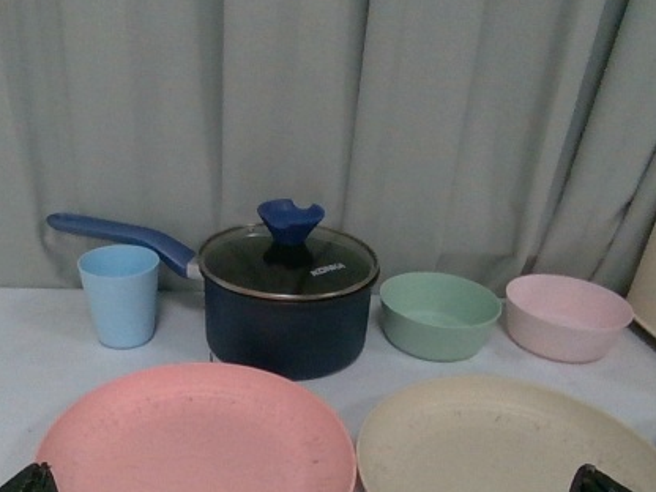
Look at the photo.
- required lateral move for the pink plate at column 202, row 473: Left
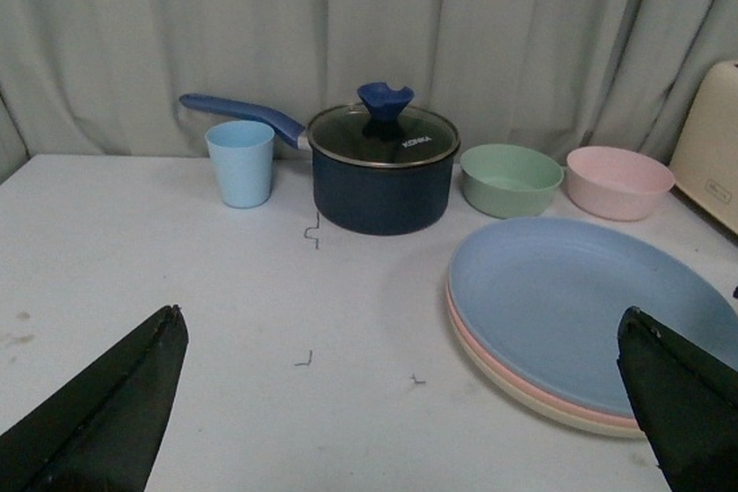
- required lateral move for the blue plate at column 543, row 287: Right
